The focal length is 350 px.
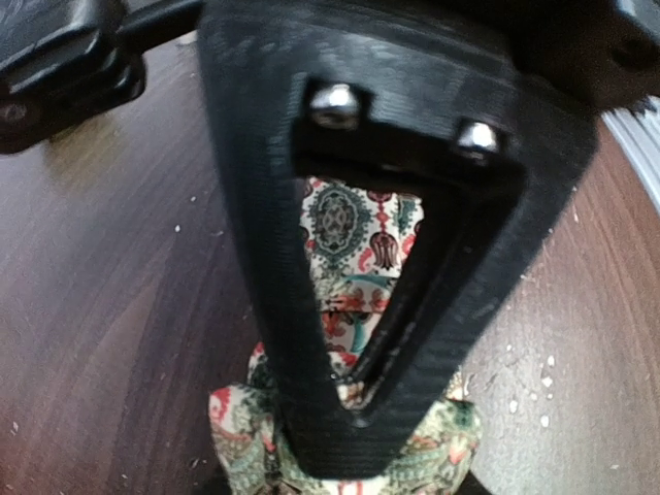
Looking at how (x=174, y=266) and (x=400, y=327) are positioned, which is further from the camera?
(x=174, y=266)

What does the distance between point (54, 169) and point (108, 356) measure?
21.4cm

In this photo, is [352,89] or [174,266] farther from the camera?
[174,266]

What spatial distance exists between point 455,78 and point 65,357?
175 mm

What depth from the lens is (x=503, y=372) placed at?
0.359 feet

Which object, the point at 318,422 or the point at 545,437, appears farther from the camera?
the point at 545,437

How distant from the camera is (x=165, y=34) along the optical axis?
0.178 feet

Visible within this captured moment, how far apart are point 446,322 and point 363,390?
0.069ft

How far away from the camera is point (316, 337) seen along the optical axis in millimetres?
49

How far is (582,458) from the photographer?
0.281 ft

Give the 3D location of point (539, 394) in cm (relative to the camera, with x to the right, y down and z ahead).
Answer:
(7.1, 4.8, 10.3)

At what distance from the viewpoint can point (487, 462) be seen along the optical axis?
9.1 centimetres

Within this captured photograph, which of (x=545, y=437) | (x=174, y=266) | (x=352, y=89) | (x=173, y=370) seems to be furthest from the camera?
(x=174, y=266)

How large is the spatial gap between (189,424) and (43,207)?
20.9cm

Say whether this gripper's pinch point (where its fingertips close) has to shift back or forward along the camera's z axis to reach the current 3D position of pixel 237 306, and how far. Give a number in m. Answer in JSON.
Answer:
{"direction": "forward", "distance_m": 0.041}

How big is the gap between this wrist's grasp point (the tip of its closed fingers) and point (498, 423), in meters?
0.05

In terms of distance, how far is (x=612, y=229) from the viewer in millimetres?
146

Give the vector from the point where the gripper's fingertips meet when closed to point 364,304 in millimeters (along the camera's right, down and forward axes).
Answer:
(6, -40, 5)

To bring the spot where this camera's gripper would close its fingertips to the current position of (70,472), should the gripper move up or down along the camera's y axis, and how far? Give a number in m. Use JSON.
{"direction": "down", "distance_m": 0.030}

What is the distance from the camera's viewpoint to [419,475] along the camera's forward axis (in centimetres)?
5.8

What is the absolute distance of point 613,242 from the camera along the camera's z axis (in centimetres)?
14.1

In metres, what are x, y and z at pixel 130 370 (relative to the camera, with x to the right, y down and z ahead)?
(-0.083, 0.045, 0.117)

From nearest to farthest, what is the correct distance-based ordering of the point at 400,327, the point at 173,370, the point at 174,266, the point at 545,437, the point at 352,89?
the point at 352,89, the point at 400,327, the point at 545,437, the point at 173,370, the point at 174,266

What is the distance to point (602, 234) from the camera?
144 mm

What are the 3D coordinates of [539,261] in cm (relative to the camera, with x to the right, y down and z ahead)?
(9.0, 0.1, 13.8)

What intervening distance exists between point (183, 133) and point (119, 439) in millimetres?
202

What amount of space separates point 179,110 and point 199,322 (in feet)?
0.67
